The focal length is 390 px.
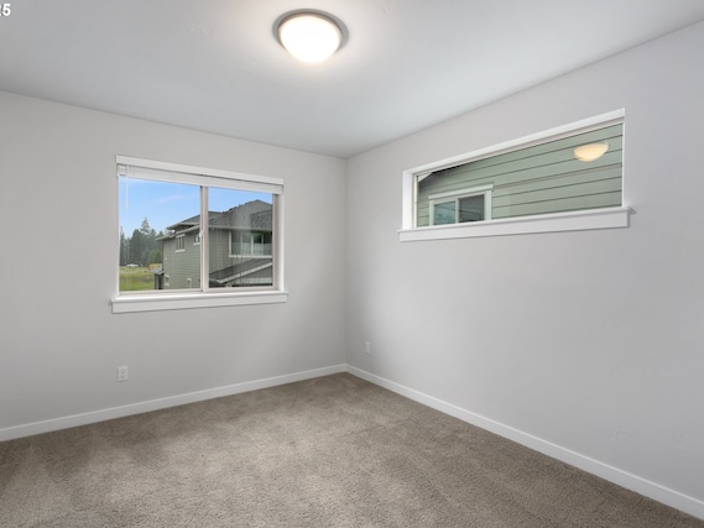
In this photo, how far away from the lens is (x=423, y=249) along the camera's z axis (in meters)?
3.45

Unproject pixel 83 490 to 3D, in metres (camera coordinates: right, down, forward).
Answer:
(-1.48, 1.25, 2.12)

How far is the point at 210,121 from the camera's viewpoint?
326cm

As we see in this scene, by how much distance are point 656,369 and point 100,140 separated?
401 centimetres

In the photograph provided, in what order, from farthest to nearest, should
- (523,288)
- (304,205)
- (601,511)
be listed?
(304,205), (523,288), (601,511)

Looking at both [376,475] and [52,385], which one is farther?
[52,385]

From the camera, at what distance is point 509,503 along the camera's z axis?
2.02 metres

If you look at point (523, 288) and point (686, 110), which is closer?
point (686, 110)

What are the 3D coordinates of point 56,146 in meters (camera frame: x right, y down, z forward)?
(-2.18, -0.87, 2.83)

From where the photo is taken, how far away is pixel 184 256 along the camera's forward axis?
3.61 meters

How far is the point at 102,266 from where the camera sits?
3.02 meters

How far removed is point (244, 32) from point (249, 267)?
7.83 feet

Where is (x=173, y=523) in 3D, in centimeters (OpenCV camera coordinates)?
(-86, 125, 185)

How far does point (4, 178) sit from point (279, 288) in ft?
7.61

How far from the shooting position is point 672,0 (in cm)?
176

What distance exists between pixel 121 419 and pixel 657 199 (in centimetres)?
392

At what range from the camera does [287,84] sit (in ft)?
8.50

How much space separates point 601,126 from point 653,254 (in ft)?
2.80

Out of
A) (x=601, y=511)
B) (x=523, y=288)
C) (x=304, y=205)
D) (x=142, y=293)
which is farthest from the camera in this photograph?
(x=304, y=205)

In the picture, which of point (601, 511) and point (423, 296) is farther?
point (423, 296)

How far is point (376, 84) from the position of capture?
102 inches

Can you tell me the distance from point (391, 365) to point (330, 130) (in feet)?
7.56

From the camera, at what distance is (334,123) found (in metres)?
3.29
